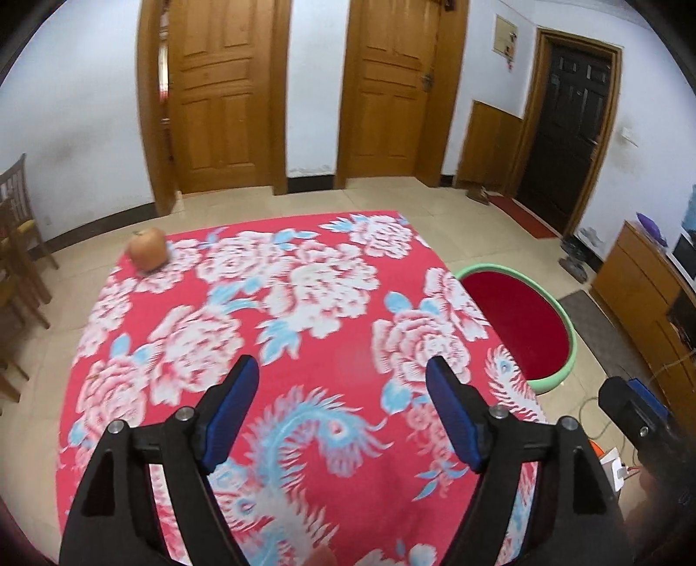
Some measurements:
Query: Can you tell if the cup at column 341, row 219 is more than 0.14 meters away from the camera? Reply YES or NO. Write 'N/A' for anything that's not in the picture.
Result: N/A
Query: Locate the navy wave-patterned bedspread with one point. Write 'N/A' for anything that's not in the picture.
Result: N/A
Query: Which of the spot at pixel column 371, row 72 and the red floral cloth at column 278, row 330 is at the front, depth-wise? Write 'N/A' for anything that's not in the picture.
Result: the red floral cloth at column 278, row 330
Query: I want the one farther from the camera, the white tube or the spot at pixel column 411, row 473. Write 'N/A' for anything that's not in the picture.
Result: N/A
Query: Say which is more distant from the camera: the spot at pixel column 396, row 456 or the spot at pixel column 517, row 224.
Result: the spot at pixel column 517, row 224
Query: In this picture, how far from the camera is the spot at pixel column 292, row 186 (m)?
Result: 1.80 meters
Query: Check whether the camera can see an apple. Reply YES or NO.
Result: YES
